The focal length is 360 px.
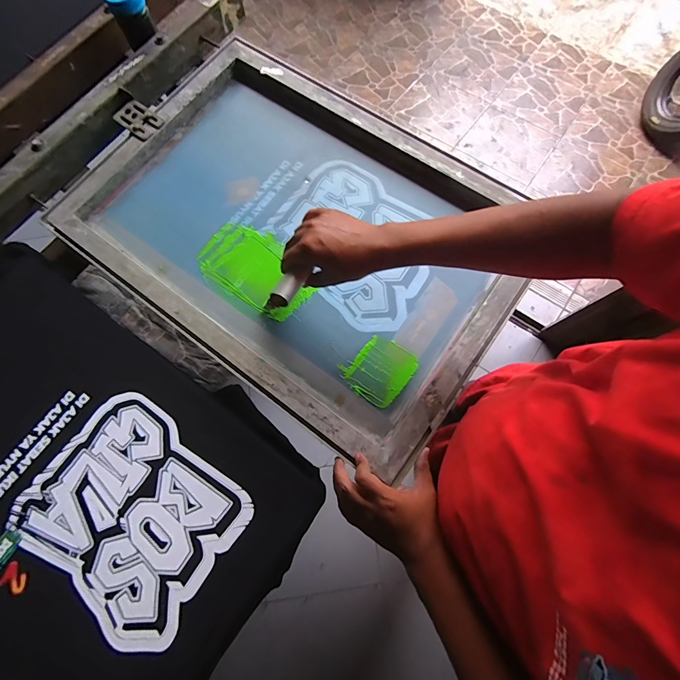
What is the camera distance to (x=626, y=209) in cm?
31.0

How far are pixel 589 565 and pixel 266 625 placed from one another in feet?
4.359

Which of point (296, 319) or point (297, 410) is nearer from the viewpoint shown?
point (297, 410)

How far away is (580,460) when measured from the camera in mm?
274

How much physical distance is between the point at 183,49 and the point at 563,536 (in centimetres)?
90.3

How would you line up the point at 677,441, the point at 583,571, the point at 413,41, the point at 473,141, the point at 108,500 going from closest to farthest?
the point at 677,441
the point at 583,571
the point at 108,500
the point at 473,141
the point at 413,41

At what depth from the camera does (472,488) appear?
0.354 metres

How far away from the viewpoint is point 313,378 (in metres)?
0.517

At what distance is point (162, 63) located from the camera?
654 millimetres

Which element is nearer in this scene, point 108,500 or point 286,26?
point 108,500

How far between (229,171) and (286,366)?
0.356 meters

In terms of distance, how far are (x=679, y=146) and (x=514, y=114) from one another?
0.831m

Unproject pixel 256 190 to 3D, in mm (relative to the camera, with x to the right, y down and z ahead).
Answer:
(-140, -249, 604)

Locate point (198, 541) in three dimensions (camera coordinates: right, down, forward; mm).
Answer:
(-178, 255, 458)

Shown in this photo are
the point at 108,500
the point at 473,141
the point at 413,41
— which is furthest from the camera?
the point at 413,41

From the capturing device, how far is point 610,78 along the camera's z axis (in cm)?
193.2

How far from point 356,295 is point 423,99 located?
1.780m

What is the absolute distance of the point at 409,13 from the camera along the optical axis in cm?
205.4

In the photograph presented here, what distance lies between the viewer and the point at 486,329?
1.643 ft

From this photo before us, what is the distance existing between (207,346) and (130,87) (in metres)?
0.499

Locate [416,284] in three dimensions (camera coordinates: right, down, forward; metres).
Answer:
(0.115, -0.083, 0.541)

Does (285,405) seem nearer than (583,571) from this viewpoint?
No

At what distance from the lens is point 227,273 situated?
0.562 meters
